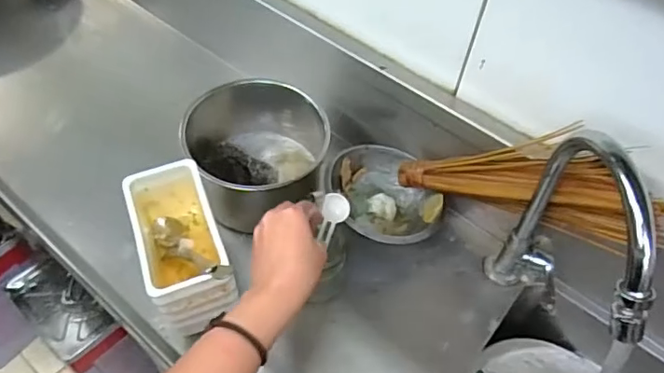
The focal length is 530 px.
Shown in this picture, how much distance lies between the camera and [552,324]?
2.326ft

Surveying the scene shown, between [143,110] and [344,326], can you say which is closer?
[344,326]

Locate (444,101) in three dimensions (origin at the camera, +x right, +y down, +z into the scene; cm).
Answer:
(13.7, -10.4, 64.6)

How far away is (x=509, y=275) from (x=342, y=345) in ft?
0.761

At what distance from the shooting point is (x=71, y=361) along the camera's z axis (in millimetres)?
1051

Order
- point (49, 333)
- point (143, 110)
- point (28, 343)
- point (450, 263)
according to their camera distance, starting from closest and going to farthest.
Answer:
point (450, 263) → point (143, 110) → point (49, 333) → point (28, 343)

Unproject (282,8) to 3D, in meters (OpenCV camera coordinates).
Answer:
(-0.069, -0.245, 0.729)

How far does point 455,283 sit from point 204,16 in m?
0.661

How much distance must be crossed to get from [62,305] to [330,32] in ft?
2.671

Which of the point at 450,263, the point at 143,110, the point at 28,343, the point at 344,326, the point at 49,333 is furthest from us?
the point at 28,343

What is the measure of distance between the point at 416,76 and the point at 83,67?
53.4 cm

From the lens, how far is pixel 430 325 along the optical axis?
618mm

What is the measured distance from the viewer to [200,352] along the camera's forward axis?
380 millimetres

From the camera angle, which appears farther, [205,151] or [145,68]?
[145,68]

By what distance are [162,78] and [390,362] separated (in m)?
0.585

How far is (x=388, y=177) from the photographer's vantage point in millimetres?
703

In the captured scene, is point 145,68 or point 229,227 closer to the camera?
point 229,227

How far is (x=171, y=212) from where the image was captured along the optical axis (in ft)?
1.873

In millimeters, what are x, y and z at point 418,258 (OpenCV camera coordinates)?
(108, 91, 665)

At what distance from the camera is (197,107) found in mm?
632

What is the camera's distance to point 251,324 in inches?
15.99

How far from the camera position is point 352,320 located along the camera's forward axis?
61.3 centimetres

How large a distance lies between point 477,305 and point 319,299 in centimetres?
19.0
